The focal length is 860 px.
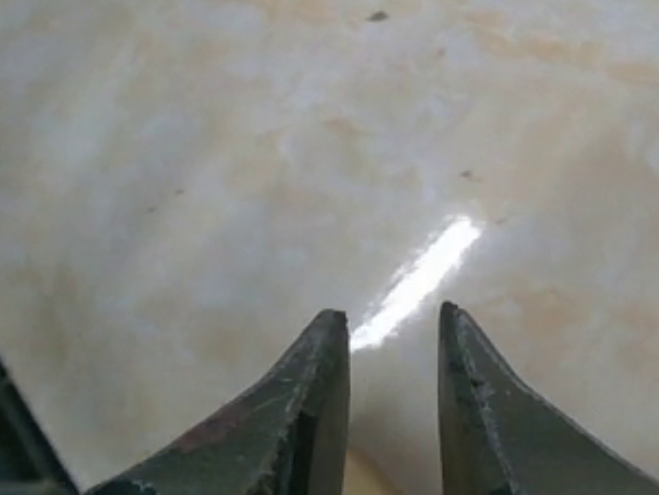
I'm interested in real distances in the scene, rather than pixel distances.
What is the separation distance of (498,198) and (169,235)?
147mm

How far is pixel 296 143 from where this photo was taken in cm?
35.7

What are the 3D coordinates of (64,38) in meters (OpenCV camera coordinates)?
(-0.134, -0.107, 0.448)

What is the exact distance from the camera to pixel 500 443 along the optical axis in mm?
88

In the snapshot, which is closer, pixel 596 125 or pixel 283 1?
pixel 596 125

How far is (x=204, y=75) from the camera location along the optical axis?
1.290ft

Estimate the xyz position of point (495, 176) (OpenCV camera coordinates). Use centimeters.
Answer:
(6.1, -2.6, 30.8)

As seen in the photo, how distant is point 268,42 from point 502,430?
313mm

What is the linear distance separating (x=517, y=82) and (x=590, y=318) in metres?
0.09

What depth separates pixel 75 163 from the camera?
0.42 metres

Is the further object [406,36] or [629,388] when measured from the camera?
[406,36]

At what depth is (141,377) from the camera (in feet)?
1.18

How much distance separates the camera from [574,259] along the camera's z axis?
28.5 cm

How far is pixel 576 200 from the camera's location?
0.29 m

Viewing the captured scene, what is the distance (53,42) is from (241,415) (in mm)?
396

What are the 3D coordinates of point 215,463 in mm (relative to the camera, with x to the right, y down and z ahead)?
(-11, 21, 85)

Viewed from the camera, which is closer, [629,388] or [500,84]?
[629,388]

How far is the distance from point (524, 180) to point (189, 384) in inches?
6.05

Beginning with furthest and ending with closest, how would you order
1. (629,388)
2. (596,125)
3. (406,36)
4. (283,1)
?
(283,1)
(406,36)
(596,125)
(629,388)

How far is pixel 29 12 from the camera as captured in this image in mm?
469

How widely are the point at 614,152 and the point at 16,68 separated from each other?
0.32 meters

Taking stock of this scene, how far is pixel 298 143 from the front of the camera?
35.6 cm

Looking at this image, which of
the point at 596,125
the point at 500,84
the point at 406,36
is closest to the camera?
the point at 596,125
